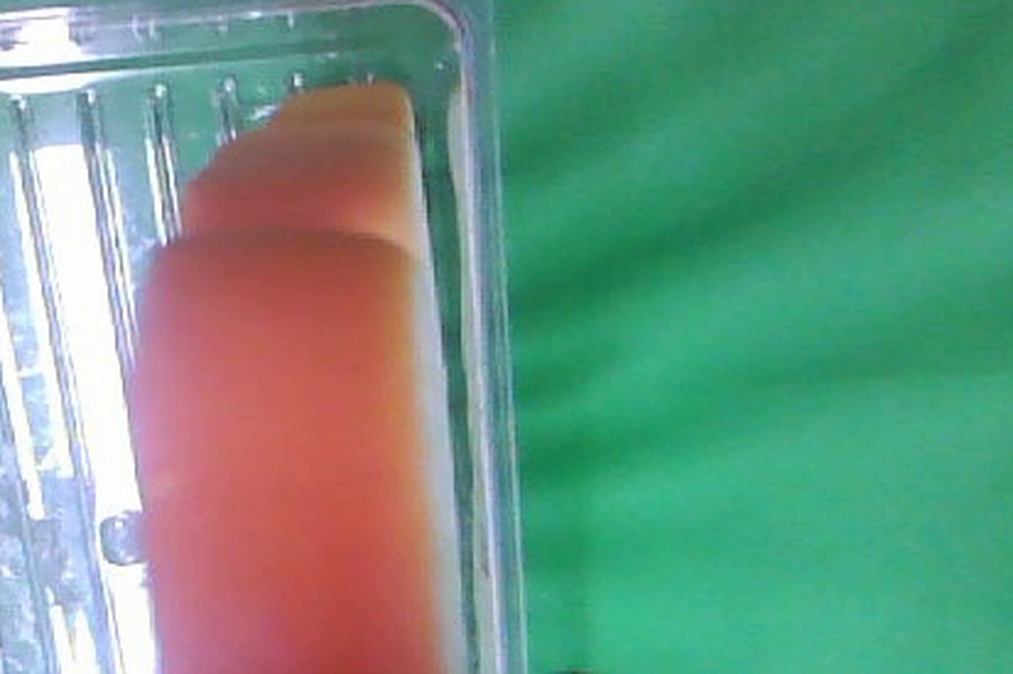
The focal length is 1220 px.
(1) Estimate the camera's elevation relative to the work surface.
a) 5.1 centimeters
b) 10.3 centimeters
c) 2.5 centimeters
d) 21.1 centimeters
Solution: d
